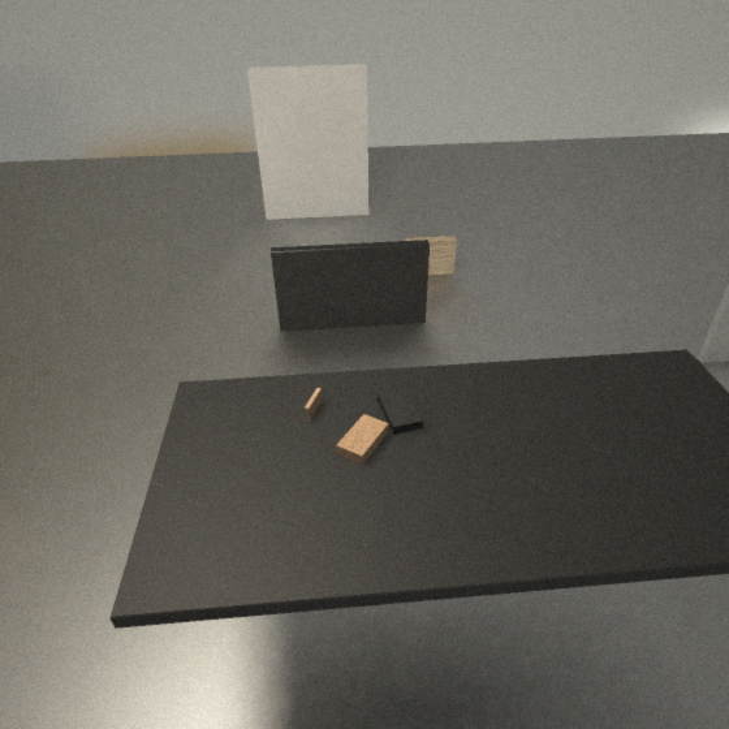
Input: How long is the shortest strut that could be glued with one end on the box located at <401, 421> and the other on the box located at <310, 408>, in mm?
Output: 113
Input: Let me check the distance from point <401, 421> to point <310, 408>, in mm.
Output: 178
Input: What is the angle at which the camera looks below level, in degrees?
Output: 36
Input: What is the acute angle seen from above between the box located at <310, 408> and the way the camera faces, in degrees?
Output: 19
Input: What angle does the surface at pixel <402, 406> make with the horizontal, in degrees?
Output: 0
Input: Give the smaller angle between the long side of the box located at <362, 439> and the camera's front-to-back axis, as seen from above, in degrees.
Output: 31
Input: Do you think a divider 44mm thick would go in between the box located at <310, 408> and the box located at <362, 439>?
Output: yes
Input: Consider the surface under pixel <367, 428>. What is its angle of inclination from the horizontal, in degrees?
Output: 0
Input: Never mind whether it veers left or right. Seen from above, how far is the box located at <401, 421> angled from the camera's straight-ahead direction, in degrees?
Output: 15
